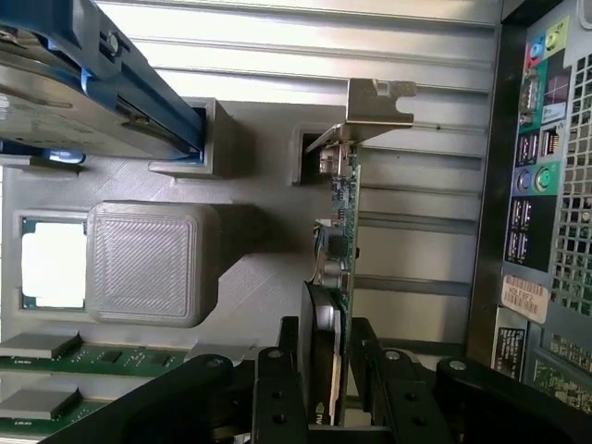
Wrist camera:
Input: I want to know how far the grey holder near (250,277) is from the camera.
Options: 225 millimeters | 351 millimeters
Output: 225 millimeters
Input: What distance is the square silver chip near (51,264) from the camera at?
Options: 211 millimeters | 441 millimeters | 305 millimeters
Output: 211 millimeters
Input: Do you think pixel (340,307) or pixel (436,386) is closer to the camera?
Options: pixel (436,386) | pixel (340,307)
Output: pixel (436,386)
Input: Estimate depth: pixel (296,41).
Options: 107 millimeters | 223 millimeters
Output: 223 millimeters
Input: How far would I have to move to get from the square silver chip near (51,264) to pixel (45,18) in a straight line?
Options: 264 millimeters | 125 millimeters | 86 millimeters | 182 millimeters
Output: 182 millimeters
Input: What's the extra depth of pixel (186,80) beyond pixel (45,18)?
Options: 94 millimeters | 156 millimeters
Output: 156 millimeters
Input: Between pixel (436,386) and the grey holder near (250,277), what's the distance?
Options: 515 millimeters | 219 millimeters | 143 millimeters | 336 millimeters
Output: 143 millimeters
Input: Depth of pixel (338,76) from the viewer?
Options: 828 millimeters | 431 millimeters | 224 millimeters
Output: 224 millimeters
